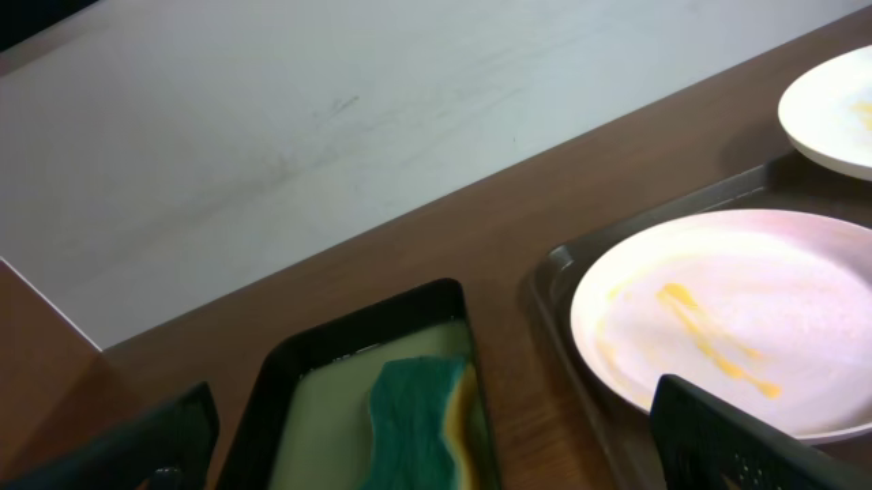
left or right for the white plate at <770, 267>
Right, that's it.

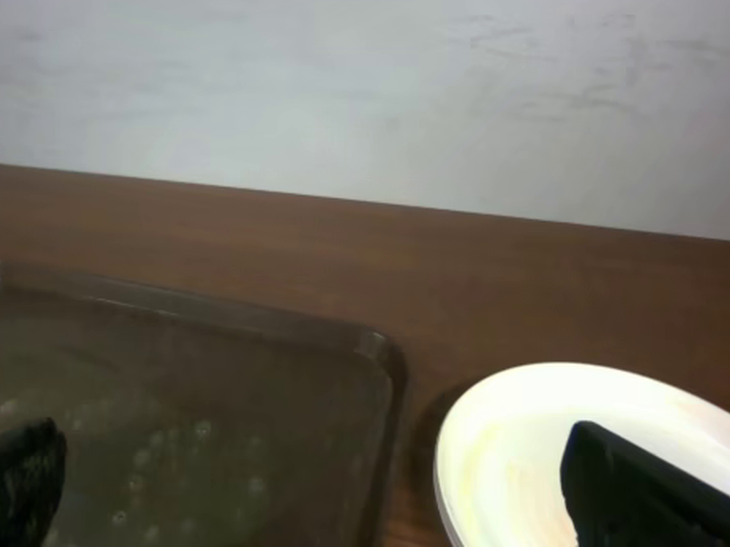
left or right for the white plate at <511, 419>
Right, that's it.

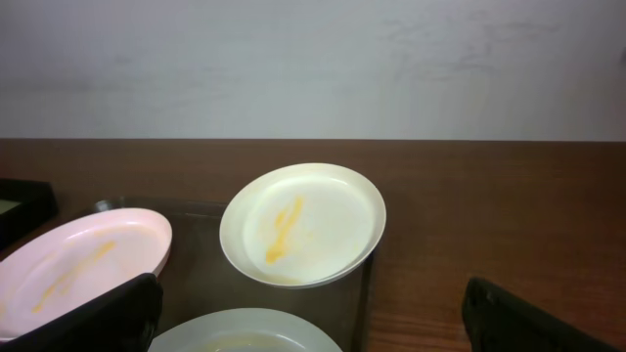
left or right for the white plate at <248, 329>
Left, that's it.

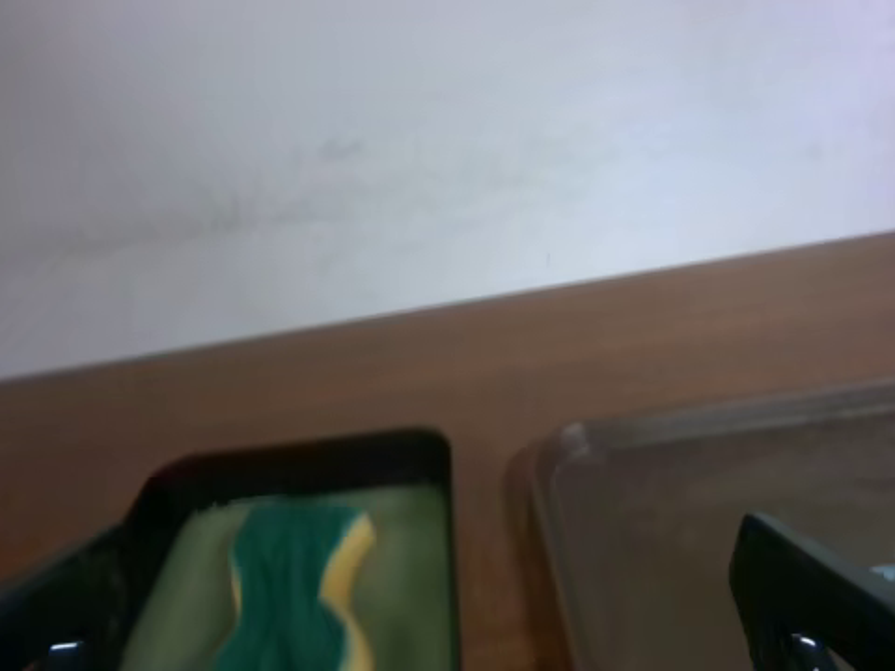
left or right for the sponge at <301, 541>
Left, that's it.

